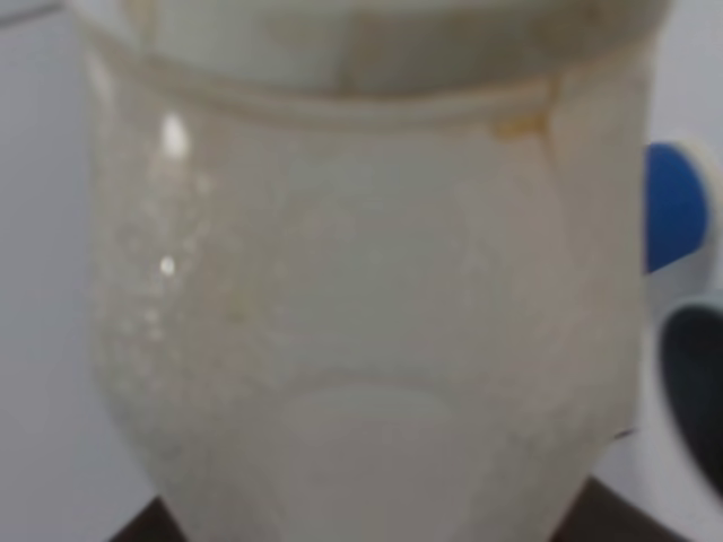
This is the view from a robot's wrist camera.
What's the depth of the spot at (x=61, y=171) in this frame? It's 35.0 centimetres away.
Estimate, in the real 3D scene, the distance from the spot at (x=83, y=488) to the spot at (x=707, y=260). Just about 31.5 centimetres.
Tell me the distance from the viewpoint to the spot at (x=681, y=25). Roughly 29.6 centimetres from the viewpoint.
what is distance of the spot at (x=18, y=306) to the camera 34.9 centimetres from the camera.
Please report the distance between the lens and the spot at (x=83, y=488). 34.2 centimetres, roughly.
In this photo, does the spot at (x=60, y=373) lie less than 20 centimetres from the point the shot was taken from? no
Quick one: depth of the spot at (x=707, y=43)? The camera is 28.3 centimetres from the spot at (x=707, y=43).
